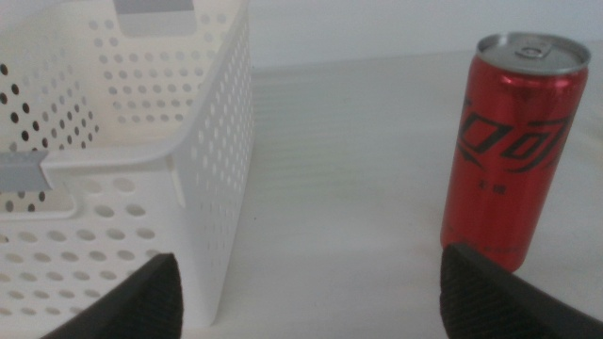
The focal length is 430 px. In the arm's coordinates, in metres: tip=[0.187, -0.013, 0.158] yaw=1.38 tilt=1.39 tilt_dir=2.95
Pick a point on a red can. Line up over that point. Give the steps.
Red can: pixel (513, 150)
Where the gripper would land: below the image
Error right in the image ≈ 0.104 m
Error up in the image ≈ 0.105 m
Image right, in the arm's axes = (cos(yaw), sin(yaw)) = (cos(1.38), sin(1.38)) = (0.190, 0.982)
Image up, in the arm's axes = (-sin(yaw), cos(yaw)) = (-0.982, 0.190)
Move = error right × image right + error up × image up = 0.104 × (0.190, 0.982) + 0.105 × (-0.982, 0.190) = (-0.083, 0.122) m
Target = tip + move = (0.187, -0.013) + (-0.083, 0.122) = (0.104, 0.109) m
Length of the move = √((-0.083)² + 0.122²) = 0.148 m
Lined up already (within 0.02 m)? 0.148 ≥ 0.02, so no
